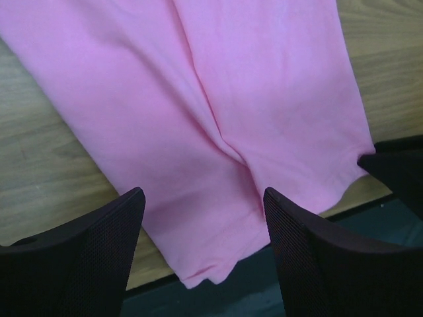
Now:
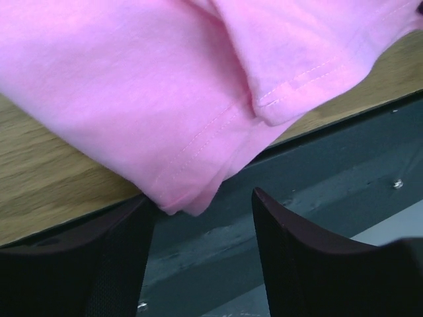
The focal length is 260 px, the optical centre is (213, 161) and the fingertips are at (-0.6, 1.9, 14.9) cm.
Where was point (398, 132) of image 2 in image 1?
[388, 220]
